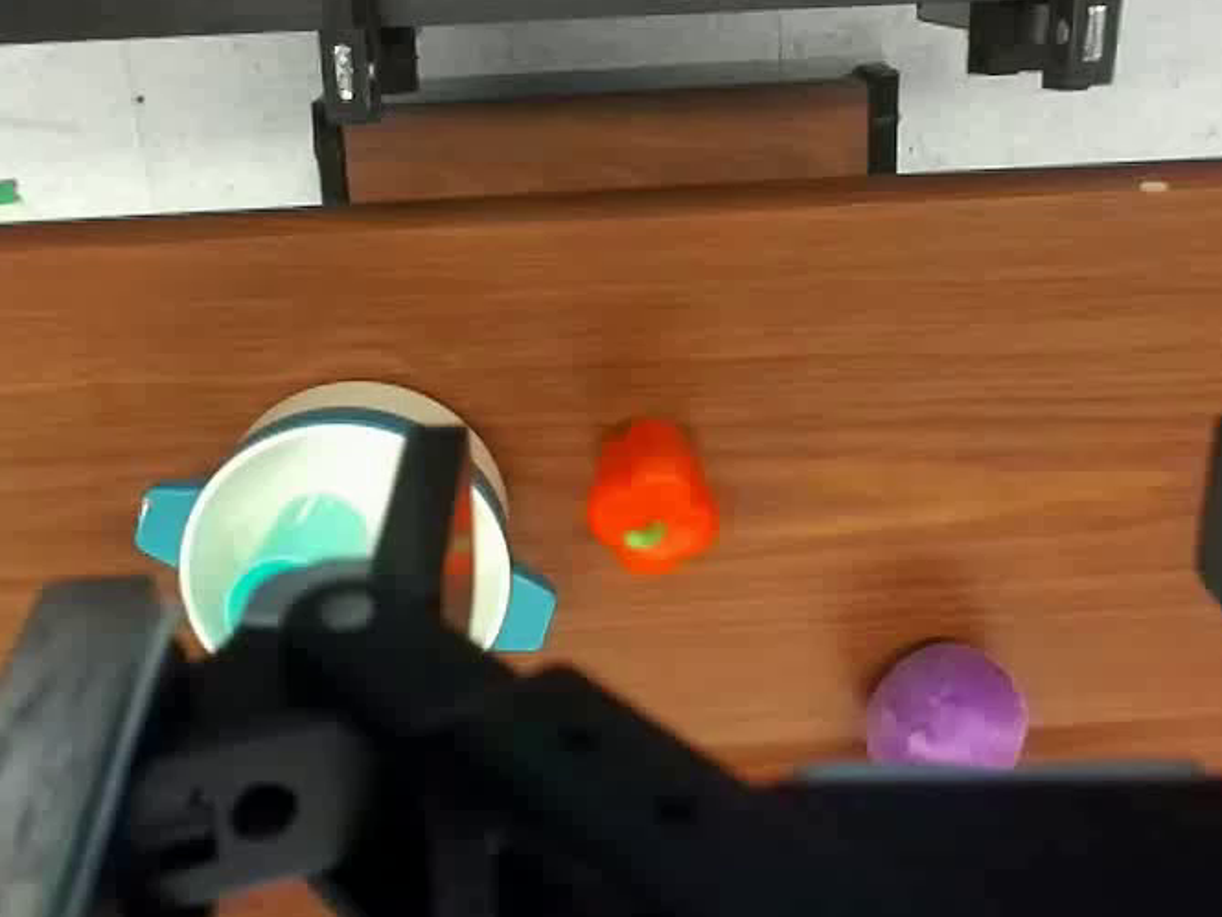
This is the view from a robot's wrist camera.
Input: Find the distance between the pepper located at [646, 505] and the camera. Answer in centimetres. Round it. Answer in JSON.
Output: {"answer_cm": 51}
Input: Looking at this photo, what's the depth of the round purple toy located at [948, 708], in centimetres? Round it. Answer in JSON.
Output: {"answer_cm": 55}
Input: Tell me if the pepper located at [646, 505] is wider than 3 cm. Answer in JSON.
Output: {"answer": true}
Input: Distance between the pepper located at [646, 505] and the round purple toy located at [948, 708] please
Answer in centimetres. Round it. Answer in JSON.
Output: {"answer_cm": 16}
